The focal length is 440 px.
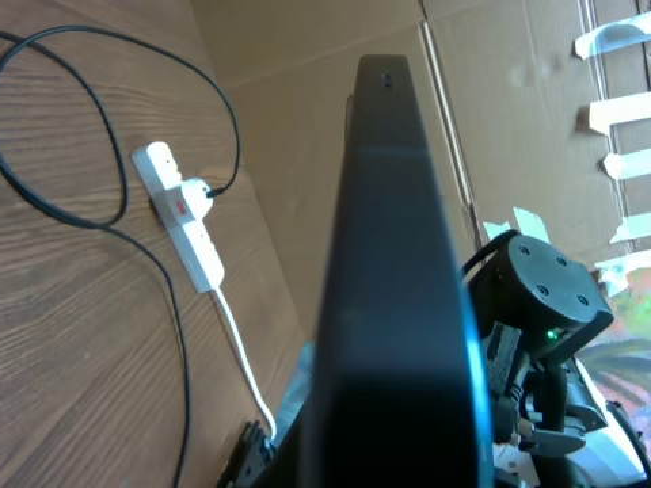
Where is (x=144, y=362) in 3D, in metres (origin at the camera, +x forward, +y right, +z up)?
(0.466, -0.187, -0.123)

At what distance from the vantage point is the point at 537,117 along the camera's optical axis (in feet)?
2.78

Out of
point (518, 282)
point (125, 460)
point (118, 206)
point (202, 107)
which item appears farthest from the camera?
point (202, 107)

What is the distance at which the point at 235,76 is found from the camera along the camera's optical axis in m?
0.92

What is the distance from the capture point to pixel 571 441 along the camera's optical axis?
0.27 metres

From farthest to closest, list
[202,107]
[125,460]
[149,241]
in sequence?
[202,107] > [149,241] > [125,460]

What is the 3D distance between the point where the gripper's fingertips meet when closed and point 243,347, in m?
0.64

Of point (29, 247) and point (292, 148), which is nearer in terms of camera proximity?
point (29, 247)

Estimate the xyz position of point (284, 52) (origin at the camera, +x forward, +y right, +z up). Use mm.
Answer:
(893, -82, 387)

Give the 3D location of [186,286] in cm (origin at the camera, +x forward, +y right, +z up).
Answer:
(58.7, -18.1, -5.6)

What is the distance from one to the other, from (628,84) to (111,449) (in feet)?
3.29

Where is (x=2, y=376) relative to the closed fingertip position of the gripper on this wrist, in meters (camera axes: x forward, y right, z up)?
(0.224, -0.231, -0.059)

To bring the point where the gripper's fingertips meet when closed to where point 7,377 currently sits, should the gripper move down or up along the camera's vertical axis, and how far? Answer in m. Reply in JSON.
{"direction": "down", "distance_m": 0.061}

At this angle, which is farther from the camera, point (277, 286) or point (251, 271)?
point (277, 286)

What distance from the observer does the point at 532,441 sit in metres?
0.27

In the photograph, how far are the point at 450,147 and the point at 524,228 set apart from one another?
0.764 ft

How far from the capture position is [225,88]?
0.93 metres

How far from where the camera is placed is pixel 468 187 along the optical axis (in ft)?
2.96

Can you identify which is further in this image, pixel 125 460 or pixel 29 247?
pixel 125 460

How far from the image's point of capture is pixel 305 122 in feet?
3.02

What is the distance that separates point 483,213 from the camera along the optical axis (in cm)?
91.1

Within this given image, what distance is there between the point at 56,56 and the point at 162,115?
0.628ft

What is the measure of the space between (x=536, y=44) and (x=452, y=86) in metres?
0.17

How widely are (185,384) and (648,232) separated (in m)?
0.92

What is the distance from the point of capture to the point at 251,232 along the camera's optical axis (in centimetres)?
87.7

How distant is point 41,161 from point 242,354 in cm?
38.7

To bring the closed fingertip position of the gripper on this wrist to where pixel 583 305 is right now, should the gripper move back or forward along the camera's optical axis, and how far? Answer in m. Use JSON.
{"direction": "forward", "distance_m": 0.125}
